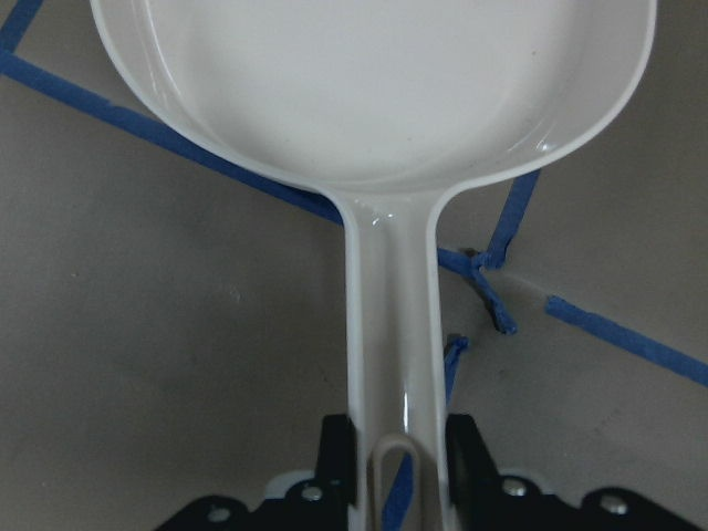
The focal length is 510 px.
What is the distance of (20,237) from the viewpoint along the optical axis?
217mm

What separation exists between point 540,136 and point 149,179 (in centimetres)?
16.6

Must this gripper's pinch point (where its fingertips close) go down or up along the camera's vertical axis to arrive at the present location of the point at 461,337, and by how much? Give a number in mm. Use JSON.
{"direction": "up", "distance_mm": 26}

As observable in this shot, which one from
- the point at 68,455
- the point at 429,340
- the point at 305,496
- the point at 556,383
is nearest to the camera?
the point at 305,496

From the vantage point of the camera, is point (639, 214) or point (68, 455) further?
point (639, 214)

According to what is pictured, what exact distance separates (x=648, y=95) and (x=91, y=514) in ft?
1.035

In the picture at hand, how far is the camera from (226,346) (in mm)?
220

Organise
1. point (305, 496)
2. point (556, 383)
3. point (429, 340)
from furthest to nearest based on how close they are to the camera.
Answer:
point (556, 383) → point (429, 340) → point (305, 496)

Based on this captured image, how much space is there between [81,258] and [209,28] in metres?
0.111

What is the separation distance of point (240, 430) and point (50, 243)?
0.113 m

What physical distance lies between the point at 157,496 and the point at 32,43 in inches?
8.05

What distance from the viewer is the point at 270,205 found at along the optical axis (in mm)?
229

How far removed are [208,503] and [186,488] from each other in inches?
4.74

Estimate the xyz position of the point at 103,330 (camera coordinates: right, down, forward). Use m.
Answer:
(-0.107, 0.026, 0.216)

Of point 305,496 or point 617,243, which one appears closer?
point 305,496

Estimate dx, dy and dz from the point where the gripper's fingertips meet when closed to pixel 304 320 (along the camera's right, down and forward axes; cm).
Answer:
(-3.5, -3.4, 6.4)

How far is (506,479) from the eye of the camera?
0.116 meters

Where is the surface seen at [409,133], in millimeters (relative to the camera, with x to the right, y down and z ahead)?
(22, -56, 213)

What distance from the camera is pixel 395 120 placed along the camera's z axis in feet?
0.700

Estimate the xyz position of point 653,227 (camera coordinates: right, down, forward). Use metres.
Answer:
(0.141, -0.019, 0.244)

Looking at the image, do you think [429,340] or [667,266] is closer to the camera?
[429,340]

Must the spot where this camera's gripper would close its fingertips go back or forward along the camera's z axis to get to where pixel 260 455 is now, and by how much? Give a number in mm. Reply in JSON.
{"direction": "forward", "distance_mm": 55}

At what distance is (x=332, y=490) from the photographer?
4.49 inches

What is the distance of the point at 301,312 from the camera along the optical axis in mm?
224

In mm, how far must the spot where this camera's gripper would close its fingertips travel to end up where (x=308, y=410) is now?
68

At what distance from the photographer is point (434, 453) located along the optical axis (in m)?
0.144

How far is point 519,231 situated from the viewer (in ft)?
0.781
